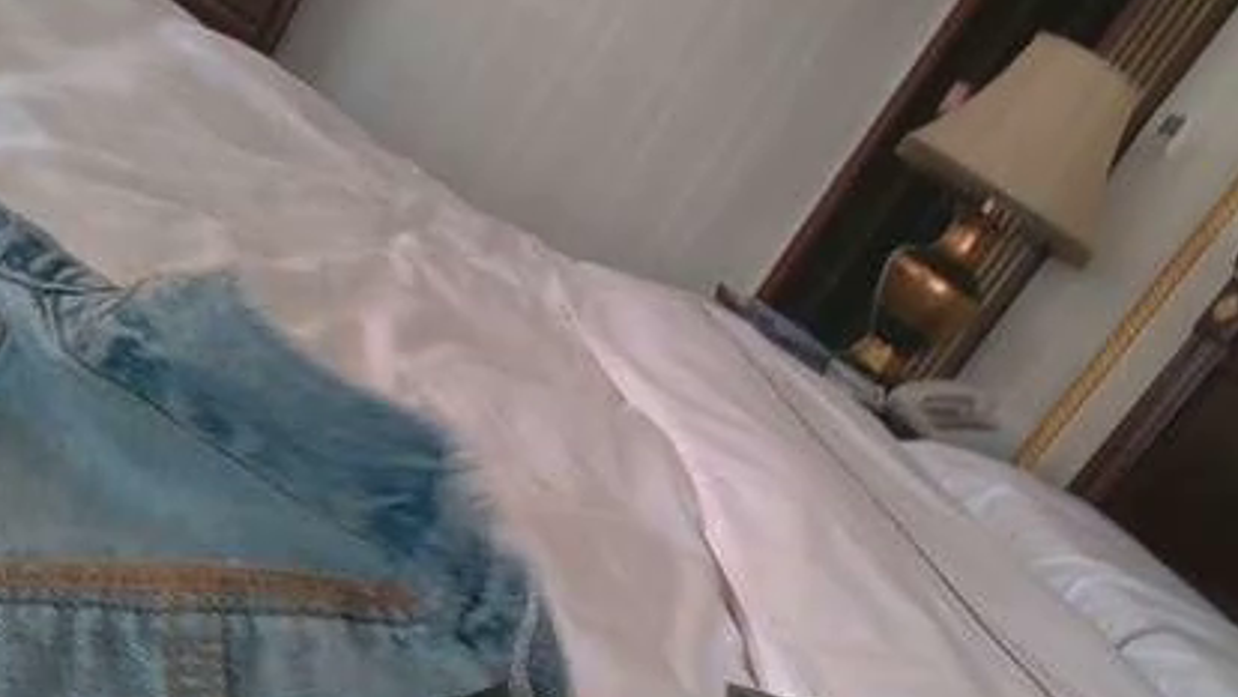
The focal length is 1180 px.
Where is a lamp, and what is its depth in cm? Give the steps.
Pixel: (1030, 148)
Edge pixels: (952, 334), (1046, 34)
Size in pixels = sqrt((1046 - 952)**2 + (334 - 34)**2) = 314 px
True size ~ 57.6 cm
Distance = focal length * true size / size in pixels = 1180 * 57.6 / 314 = 216.5 cm
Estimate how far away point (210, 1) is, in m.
2.675
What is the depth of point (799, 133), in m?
3.445
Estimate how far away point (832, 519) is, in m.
0.761
